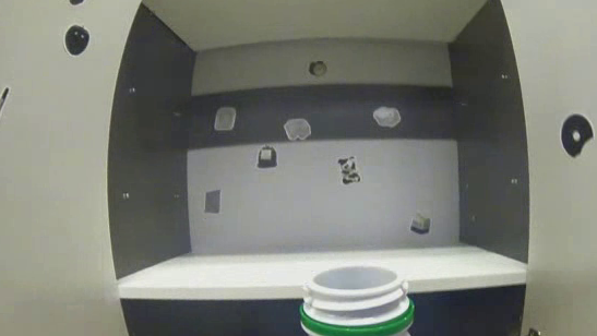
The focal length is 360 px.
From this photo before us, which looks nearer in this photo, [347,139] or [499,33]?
[499,33]

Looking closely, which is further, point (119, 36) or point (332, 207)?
point (332, 207)

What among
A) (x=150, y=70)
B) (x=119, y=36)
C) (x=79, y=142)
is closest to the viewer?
(x=79, y=142)

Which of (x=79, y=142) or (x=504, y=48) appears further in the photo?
(x=504, y=48)

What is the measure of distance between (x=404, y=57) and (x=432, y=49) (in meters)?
0.065

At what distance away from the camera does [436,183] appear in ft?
1.962

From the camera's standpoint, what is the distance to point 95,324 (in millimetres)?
276

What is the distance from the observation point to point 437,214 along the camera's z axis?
59.0 cm

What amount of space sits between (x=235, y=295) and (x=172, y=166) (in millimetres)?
324

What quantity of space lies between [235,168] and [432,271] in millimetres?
406

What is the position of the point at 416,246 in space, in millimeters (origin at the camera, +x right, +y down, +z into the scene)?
(212, 156, 586)

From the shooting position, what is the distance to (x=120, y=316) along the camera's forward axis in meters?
0.322

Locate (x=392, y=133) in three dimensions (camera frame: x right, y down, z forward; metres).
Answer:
(0.166, -0.075, 0.616)

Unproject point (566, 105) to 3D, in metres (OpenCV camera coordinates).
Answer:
(0.238, -0.085, 0.251)

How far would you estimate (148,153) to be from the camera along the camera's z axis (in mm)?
489

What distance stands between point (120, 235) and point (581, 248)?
49.0 centimetres

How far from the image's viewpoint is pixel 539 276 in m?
0.276

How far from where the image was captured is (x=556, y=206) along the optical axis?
265mm

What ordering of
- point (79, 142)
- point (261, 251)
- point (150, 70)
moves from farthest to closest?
point (261, 251) > point (150, 70) > point (79, 142)

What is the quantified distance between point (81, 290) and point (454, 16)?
0.673 metres

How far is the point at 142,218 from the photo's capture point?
45.3cm

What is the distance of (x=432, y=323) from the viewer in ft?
1.626

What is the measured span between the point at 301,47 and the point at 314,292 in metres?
0.640
